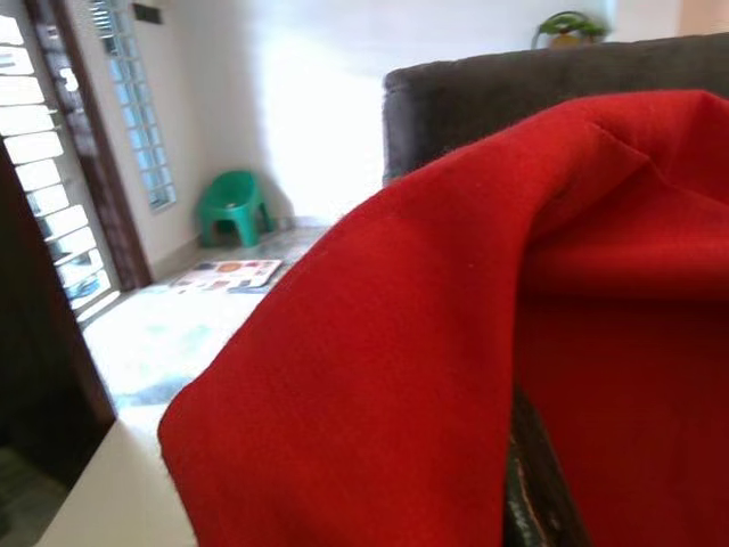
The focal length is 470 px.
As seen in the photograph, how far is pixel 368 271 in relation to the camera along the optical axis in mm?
65

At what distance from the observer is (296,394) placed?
61 mm

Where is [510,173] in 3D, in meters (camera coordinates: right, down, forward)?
(0.021, -0.014, 0.068)

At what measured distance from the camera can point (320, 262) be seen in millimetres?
70

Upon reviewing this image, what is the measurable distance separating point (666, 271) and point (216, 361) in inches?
3.23

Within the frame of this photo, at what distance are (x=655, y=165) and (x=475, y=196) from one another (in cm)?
4.9

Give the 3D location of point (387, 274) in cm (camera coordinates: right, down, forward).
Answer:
(0.3, 0.0, 6.5)

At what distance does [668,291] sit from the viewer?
8.7cm

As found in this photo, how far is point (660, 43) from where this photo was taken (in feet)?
2.485

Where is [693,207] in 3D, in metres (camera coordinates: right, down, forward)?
(0.065, -0.013, 0.091)

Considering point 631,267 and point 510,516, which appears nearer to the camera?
point 510,516

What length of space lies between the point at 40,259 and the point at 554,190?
0.980 metres

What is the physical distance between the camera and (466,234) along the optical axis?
0.216ft

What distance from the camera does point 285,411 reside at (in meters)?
0.061

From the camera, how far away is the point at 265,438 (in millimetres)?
61

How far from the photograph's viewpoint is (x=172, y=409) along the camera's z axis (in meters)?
0.073

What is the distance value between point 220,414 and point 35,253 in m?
0.956

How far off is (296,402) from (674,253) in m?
0.075

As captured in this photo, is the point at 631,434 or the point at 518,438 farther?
the point at 631,434

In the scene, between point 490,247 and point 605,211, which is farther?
point 605,211
